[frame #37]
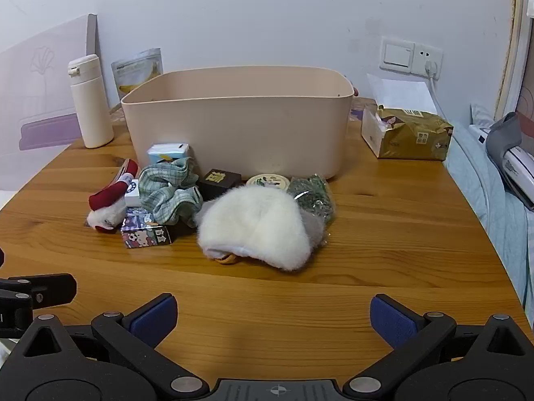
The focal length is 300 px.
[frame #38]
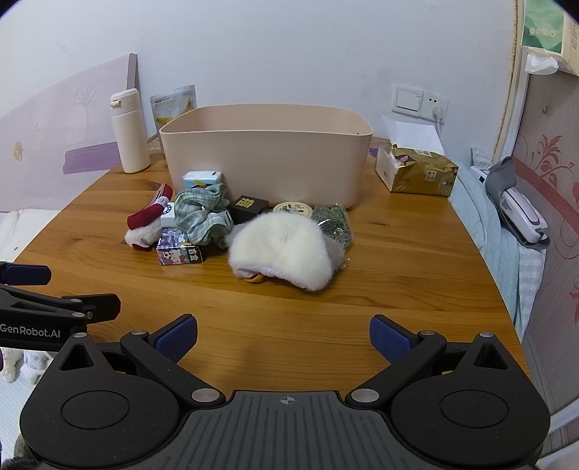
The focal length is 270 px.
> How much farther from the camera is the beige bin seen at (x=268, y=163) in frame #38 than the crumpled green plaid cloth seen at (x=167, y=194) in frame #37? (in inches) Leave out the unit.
1.7
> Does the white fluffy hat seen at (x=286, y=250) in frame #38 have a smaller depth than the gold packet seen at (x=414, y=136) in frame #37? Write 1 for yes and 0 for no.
1
